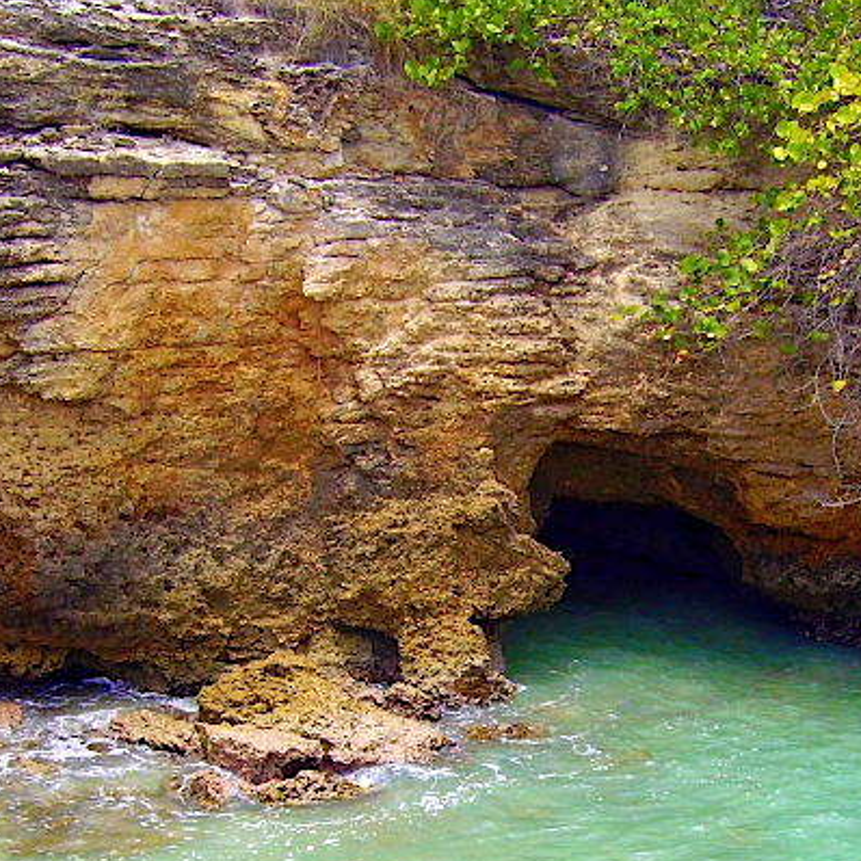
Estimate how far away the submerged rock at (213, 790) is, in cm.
717.6
